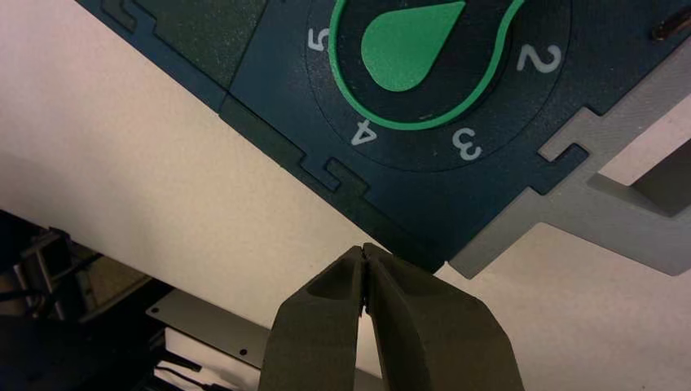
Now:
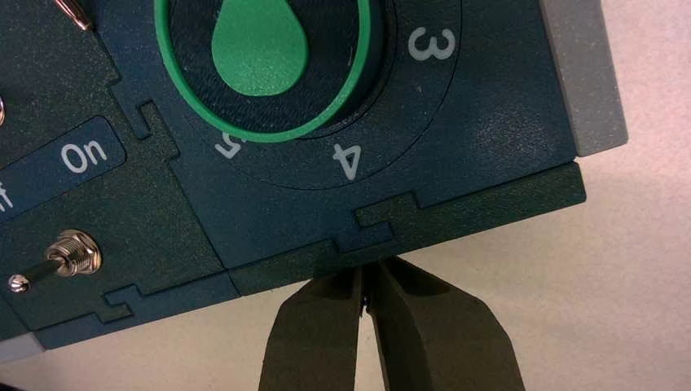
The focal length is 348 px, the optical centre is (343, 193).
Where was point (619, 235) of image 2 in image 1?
out of view
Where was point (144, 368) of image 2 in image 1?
[244, 246]
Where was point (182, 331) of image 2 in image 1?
[290, 204]
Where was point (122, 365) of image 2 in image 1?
[222, 242]
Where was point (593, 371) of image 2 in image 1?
out of view
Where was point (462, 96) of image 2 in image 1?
moved
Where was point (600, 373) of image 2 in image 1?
out of view
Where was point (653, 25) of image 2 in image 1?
out of view
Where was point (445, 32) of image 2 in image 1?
moved
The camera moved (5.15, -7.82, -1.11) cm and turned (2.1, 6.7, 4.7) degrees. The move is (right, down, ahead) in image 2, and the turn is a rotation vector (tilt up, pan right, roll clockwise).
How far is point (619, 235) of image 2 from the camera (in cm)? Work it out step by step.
Same point in image 1: out of view, so can't triangulate
Estimated depth ≈ 16.5 cm
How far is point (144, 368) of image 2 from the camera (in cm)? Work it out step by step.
Same point in image 1: (244, 246)
Lens distortion: small
Corrected for the turn = (244, 246) rotated by (-2.1, -6.7, -4.7) degrees = (203, 272)
Parallax in y = 272 - 368 = -96 px
Pixels from centre = 272 - 193 = 79 px
Depth = (focal length * move down - pixels from centre * move ahead) / parallax = (348 * (-7.82) - 79 * (-1.11)) / (-96) = (-2721.36 - (-87.69)) / (-96) = -2633.67 / (-96) = 27.4 cm
